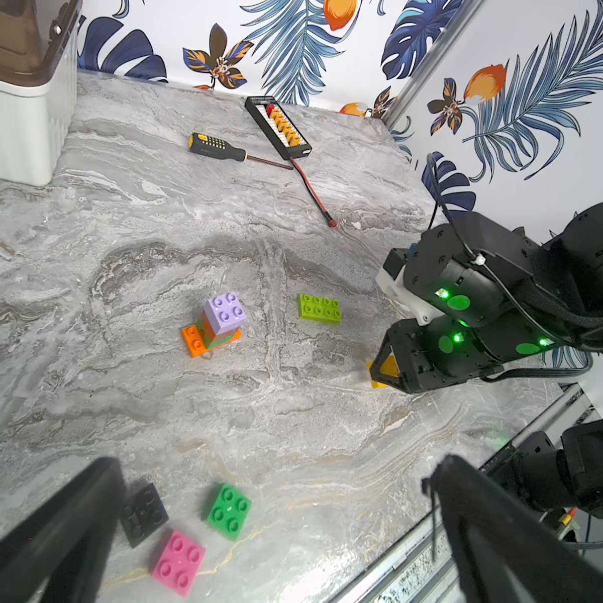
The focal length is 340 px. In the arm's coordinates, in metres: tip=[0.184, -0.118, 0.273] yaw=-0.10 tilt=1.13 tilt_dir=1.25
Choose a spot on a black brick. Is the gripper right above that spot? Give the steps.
Black brick: pixel (144, 514)
Spot straight below the gripper: (157, 516)
Gap right in the picture ≈ -0.010 m
Gap up in the picture ≈ 0.002 m
Picture right, in the arm's axes = (cos(yaw), sin(yaw)) = (cos(-0.10), sin(-0.10)) = (0.995, -0.100)
Picture up, in the arm's axes = (-sin(yaw), cos(yaw)) = (0.100, 0.995)
Move = gap right · picture right + gap up · picture up = -0.010 · (0.995, -0.100) + 0.002 · (0.100, 0.995) = (-0.010, 0.003) m
New position = tip + move = (0.184, -0.118) + (-0.010, 0.003) = (0.174, -0.115) m
Distance to move = √((-0.010)² + 0.003²) = 0.010 m
Lined up (within 0.02 m)? 0.010 < 0.02, so yes
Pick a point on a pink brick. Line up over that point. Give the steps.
Pink brick: pixel (178, 563)
Spot straight below the gripper: (157, 516)
Gap right in the picture ≈ 0.024 m
Gap up in the picture ≈ -0.030 m
Picture right, in the arm's axes = (cos(yaw), sin(yaw)) = (cos(-0.10), sin(-0.10)) = (0.995, -0.100)
Picture up, in the arm's axes = (-sin(yaw), cos(yaw)) = (0.100, 0.995)
Move = gap right · picture right + gap up · picture up = 0.024 · (0.995, -0.100) + (-0.030) · (0.100, 0.995) = (0.021, -0.032) m
New position = tip + move = (0.184, -0.118) + (0.021, -0.032) = (0.205, -0.150) m
Distance to move = √(0.021² + (-0.032)²) = 0.038 m
Lined up to begin with (within 0.02 m)? 0.038 ≥ 0.02, so no
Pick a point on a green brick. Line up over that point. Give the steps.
Green brick: pixel (228, 510)
Spot straight below the gripper: (157, 516)
Gap right in the picture ≈ 0.062 m
Gap up in the picture ≈ 0.005 m
Picture right, in the arm's axes = (cos(yaw), sin(yaw)) = (cos(-0.10), sin(-0.10)) = (0.995, -0.100)
Picture up, in the arm's axes = (-sin(yaw), cos(yaw)) = (0.100, 0.995)
Move = gap right · picture right + gap up · picture up = 0.062 · (0.995, -0.100) + 0.005 · (0.100, 0.995) = (0.062, -0.001) m
New position = tip + move = (0.184, -0.118) + (0.062, -0.001) = (0.246, -0.119) m
Distance to move = √(0.062² + (-0.001)²) = 0.062 m
Lined up to begin with (within 0.02 m)? 0.062 ≥ 0.02, so no
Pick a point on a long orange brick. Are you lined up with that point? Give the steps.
Long orange brick: pixel (193, 340)
Spot straight below the gripper: (157, 516)
Gap right in the picture ≈ 0.008 m
Gap up in the picture ≈ 0.157 m
Picture right, in the arm's axes = (cos(yaw), sin(yaw)) = (cos(-0.10), sin(-0.10)) = (0.995, -0.100)
Picture up, in the arm's axes = (-sin(yaw), cos(yaw)) = (0.100, 0.995)
Move = gap right · picture right + gap up · picture up = 0.008 · (0.995, -0.100) + 0.157 · (0.100, 0.995) = (0.024, 0.155) m
New position = tip + move = (0.184, -0.118) + (0.024, 0.155) = (0.208, 0.037) m
Distance to move = √(0.024² + 0.155²) = 0.157 m
Lined up (within 0.02 m)? 0.157 ≥ 0.02, so no
